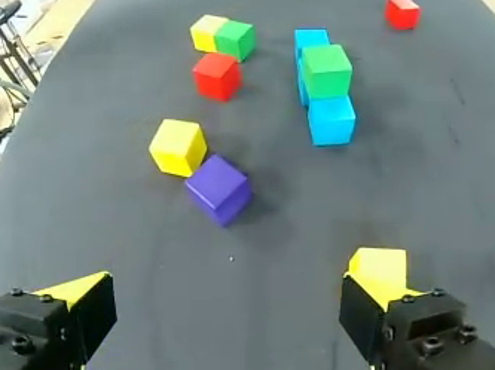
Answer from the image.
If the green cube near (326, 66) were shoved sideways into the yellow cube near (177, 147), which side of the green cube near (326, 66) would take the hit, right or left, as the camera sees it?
left
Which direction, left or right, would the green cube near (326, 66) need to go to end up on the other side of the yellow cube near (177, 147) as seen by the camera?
left
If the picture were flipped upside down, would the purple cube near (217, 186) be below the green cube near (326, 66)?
no
